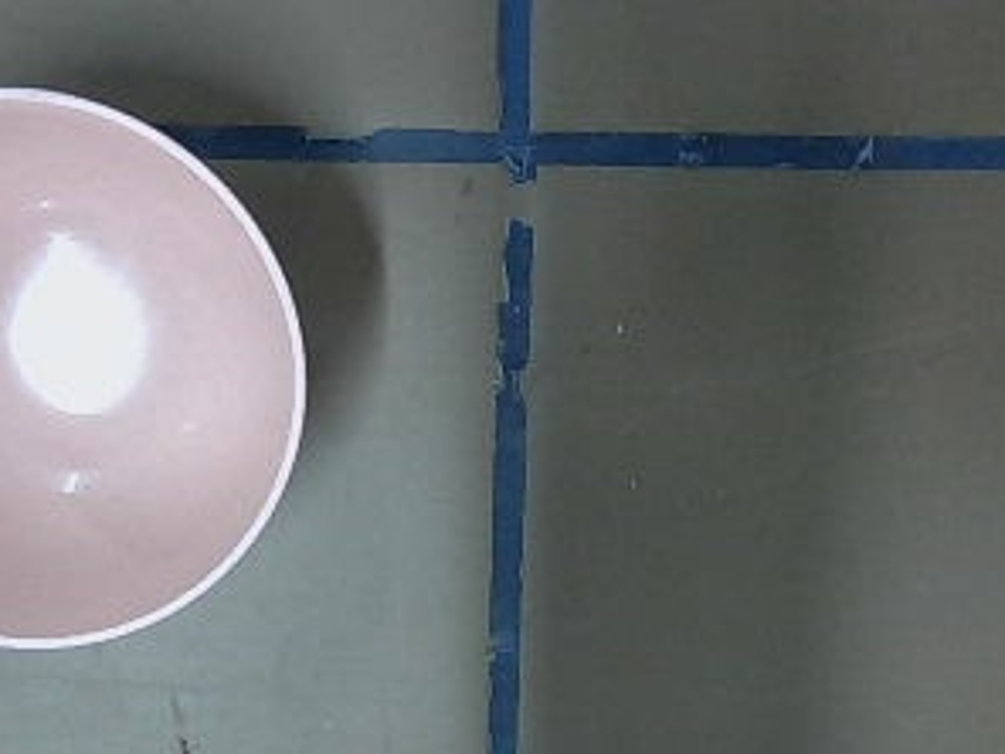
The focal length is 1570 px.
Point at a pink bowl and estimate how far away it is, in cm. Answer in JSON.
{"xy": [25, 365], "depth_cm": 47.9}
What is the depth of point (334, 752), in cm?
50.9
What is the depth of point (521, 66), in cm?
46.7
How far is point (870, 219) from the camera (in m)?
0.476
